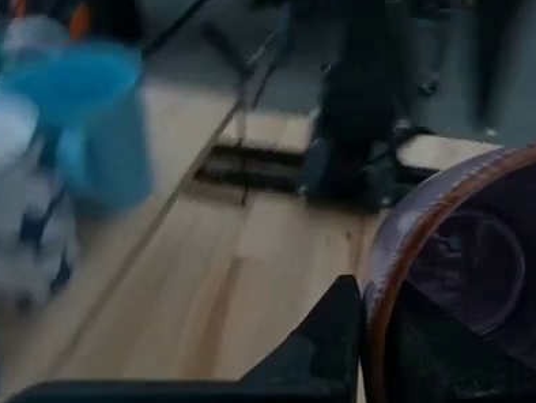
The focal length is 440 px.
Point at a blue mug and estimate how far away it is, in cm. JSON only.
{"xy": [80, 83], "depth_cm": 32.4}
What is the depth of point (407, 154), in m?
0.668
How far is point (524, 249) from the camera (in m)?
0.154
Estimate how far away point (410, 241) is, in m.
0.083
